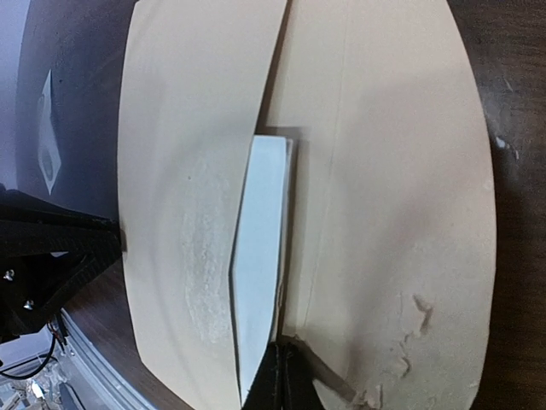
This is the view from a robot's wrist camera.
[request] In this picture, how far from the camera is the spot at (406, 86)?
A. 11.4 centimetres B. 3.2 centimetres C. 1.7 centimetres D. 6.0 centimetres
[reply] D
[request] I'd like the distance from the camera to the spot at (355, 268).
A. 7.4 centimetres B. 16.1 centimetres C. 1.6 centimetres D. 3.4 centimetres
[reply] A
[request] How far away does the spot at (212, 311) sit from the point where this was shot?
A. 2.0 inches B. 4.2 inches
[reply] B
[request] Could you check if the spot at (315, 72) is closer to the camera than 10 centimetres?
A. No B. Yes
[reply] B
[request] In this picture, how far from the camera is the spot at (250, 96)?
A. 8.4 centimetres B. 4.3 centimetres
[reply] A
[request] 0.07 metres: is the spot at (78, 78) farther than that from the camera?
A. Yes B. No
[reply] A
